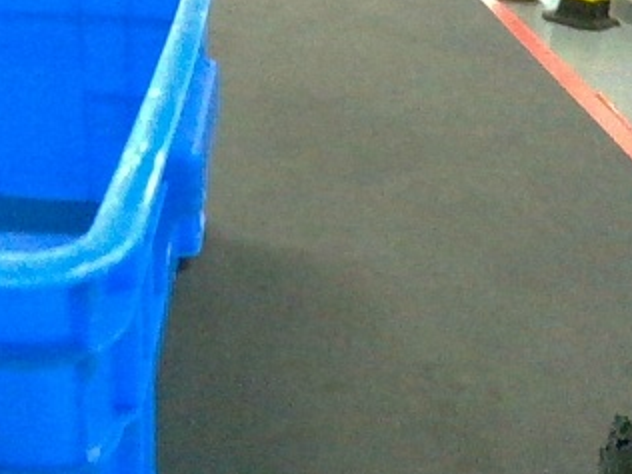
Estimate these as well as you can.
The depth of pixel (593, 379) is 0.457 m.
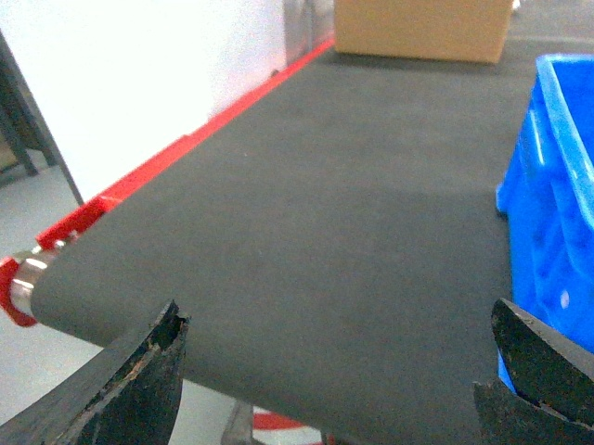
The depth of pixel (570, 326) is 0.234 m.
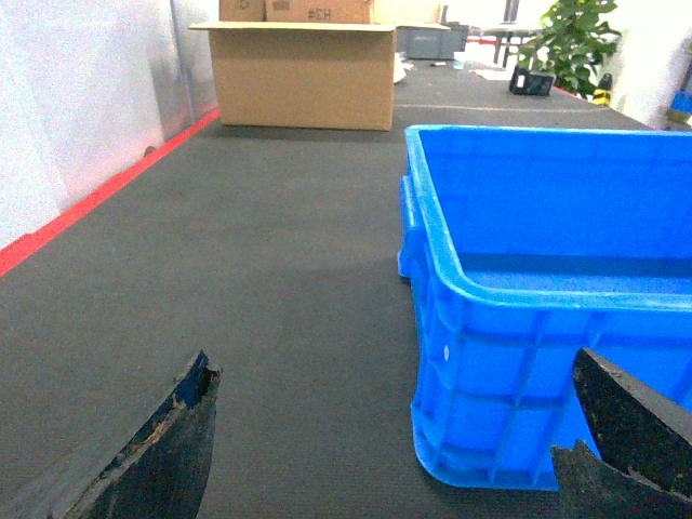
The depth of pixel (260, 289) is 0.511 m.
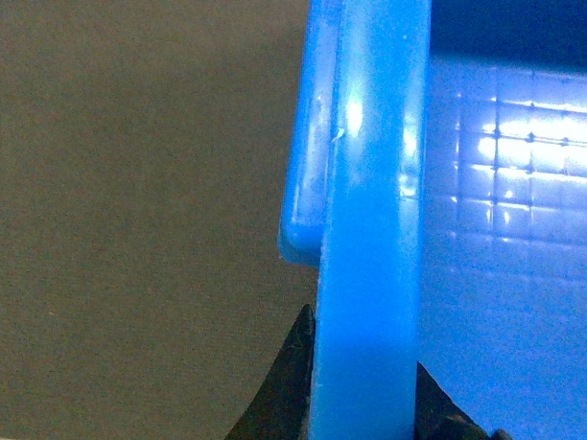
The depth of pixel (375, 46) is 0.071 m.
